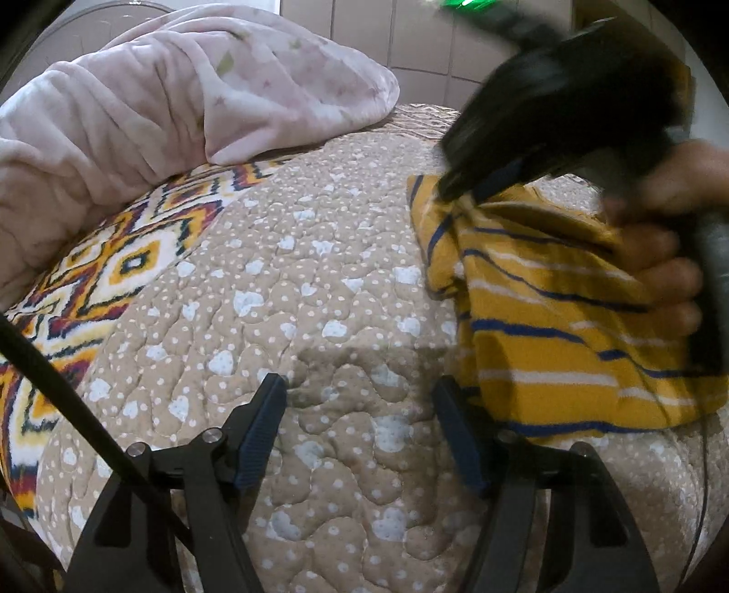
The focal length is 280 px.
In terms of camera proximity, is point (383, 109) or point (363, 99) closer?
point (363, 99)

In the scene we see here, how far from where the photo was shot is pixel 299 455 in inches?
3.53

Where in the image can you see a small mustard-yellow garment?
(555, 319)

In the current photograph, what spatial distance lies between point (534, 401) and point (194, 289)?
0.18 metres

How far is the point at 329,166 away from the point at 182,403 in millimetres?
290

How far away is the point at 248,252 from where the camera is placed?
174 millimetres

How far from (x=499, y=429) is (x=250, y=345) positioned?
0.359 ft

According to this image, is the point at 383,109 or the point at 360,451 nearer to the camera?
the point at 360,451

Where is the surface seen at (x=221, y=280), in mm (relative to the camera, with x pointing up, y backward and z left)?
(15, -154, 84)

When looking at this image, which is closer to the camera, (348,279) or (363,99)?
(348,279)

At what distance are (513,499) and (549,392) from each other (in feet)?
0.18

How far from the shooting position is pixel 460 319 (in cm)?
14.4

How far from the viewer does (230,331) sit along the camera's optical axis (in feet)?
0.42

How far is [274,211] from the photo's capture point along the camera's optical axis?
0.696 ft

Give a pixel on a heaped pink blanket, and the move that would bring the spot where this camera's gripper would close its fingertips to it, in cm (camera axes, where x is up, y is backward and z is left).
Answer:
(159, 105), offset (28.9, -8.6, 25.7)

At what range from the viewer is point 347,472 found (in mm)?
87

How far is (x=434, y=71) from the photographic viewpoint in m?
1.38

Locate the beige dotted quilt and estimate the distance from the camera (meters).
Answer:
(296,283), 0.156 meters

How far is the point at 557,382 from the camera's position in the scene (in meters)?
0.09

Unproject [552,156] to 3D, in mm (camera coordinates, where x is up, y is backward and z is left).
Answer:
(54, -73, -68)

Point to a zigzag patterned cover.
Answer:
(91,283)
